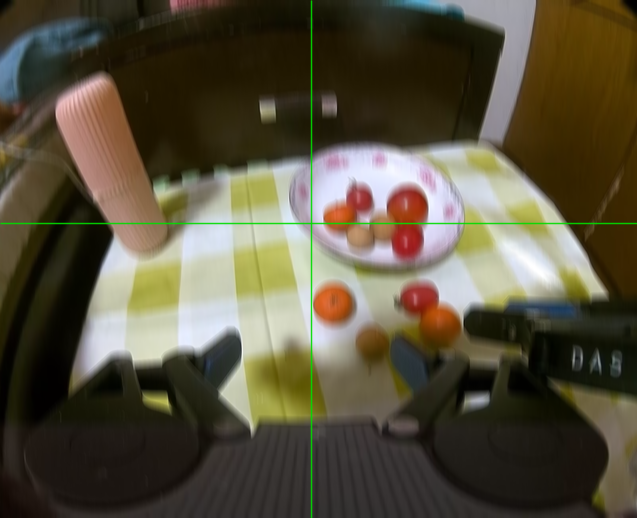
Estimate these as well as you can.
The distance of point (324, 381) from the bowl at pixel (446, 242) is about 6.7 inches.
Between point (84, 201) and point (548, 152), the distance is 42.0 inches.
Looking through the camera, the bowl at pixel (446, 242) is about 10.5 inches away.
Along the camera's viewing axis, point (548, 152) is 24.8 inches out.
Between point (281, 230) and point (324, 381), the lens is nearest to point (324, 381).
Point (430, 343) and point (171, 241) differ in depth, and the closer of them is point (430, 343).
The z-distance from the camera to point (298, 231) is 12.2 inches.
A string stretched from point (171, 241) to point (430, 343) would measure 11.1 inches.
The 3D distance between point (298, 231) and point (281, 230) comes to 0.7 inches.
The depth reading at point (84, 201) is 11.4 inches.
